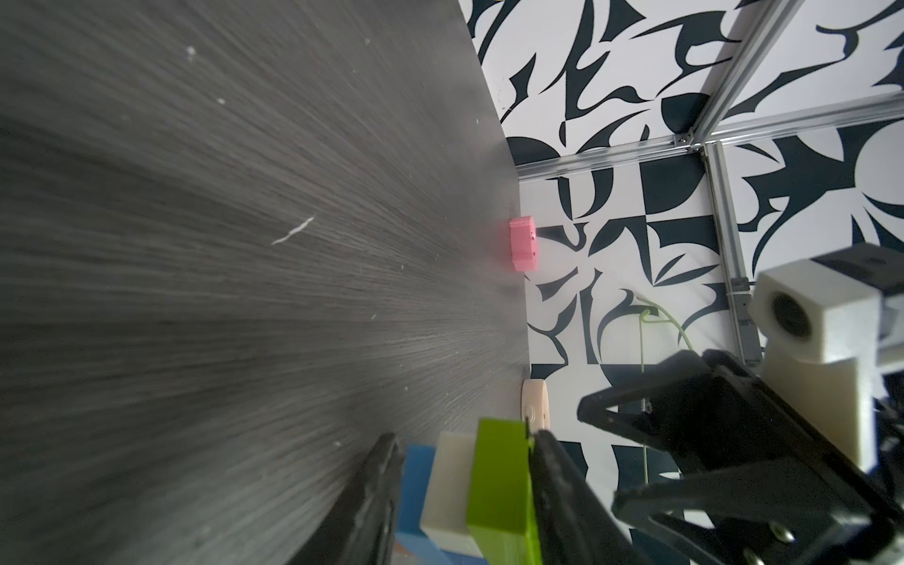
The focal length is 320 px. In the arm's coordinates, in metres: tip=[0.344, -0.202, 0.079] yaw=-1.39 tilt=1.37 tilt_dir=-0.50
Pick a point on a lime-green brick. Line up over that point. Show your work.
Lime-green brick: pixel (500, 501)
Where the gripper would land: (290, 444)
Error right in the picture: about 0.002 m
Error up in the picture: about -0.012 m
Picture right, in the arm's axes = (cos(yaw), sin(yaw)) = (cos(-1.39), sin(-1.39)) = (0.180, -0.984)
Picture up, in the arm's axes = (-sin(yaw), cos(yaw)) = (0.984, 0.180)
Move = error right * picture right + error up * picture up = 0.002 * (0.180, -0.984) + (-0.012) * (0.984, 0.180) = (-0.011, -0.004) m
New position = tip + move = (0.344, -0.202) + (-0.011, -0.004) = (0.333, -0.206) m
Length of the move = sqrt((-0.011)^2 + (-0.004)^2) = 0.012 m
Already lined up (within 0.02 m)? 0.012 < 0.02, so yes
